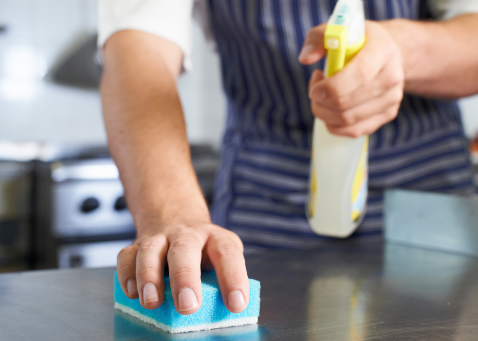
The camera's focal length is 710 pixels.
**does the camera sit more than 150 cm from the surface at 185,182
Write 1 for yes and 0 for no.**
0

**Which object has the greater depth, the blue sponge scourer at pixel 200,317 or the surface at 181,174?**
surface at 181,174

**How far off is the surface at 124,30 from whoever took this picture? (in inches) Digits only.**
31.2

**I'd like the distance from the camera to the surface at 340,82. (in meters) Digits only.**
0.626

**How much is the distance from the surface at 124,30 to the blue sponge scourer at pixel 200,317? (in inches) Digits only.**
14.9

